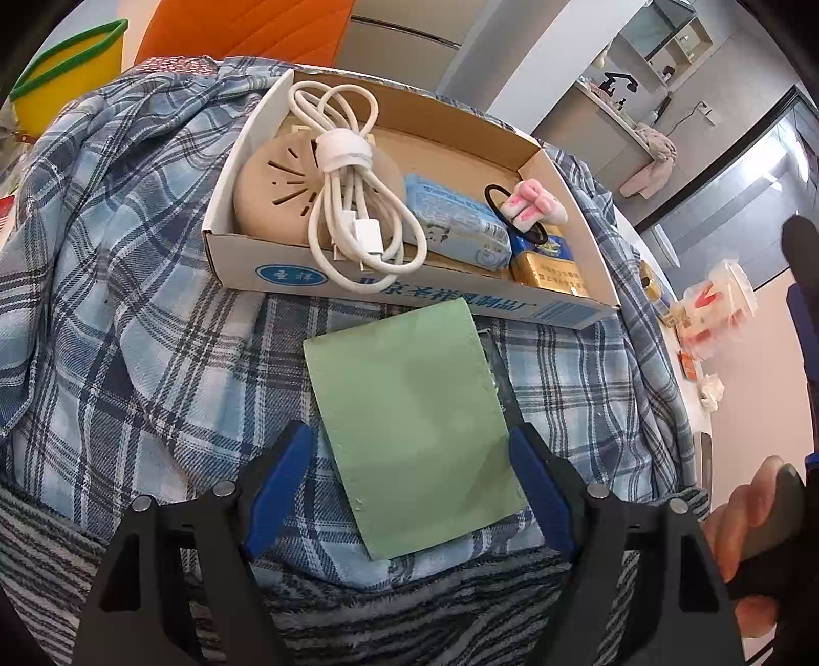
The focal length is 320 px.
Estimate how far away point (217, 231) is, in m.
0.10
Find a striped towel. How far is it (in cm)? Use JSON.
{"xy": [410, 610], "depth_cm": 8.3}
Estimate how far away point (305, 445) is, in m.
0.10
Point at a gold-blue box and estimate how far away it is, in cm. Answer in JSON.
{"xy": [548, 267], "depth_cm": 19.2}
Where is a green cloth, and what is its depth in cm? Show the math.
Position in the image: (410, 431)
Edge pixels: (332, 454), (500, 404)
Apparent size = sqrt((500 - 332)^2 + (454 - 404)^2) = 175 px
Actual size ≈ 6.7 cm
Distance from the camera = focal length * actual size / apparent size = 320 * 6.7 / 175 = 12.3 cm
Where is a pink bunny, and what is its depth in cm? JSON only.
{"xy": [533, 205], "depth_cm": 19.1}
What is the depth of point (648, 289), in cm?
29.0
